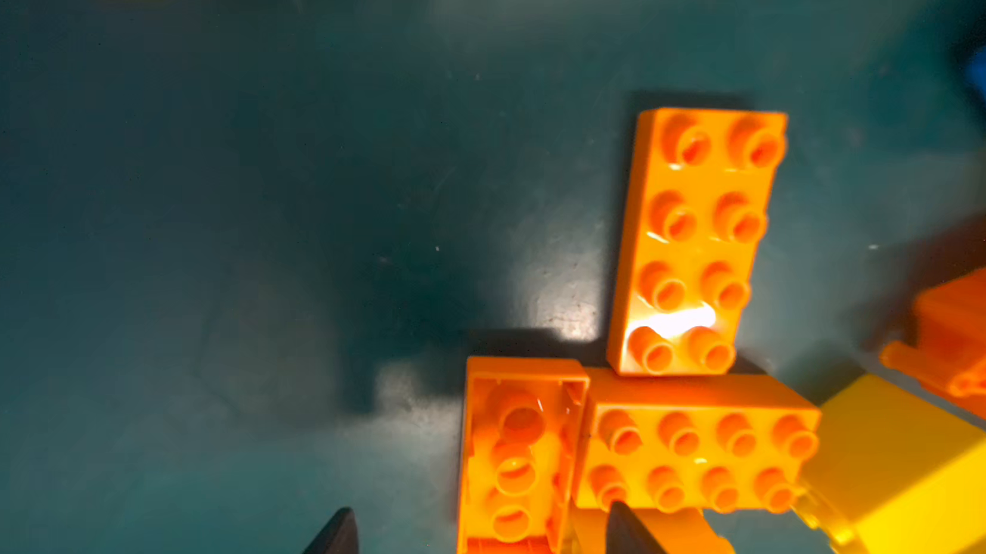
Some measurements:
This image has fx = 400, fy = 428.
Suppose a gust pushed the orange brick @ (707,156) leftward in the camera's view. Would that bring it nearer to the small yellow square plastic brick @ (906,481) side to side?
no

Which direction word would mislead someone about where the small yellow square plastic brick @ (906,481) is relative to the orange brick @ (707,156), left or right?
left

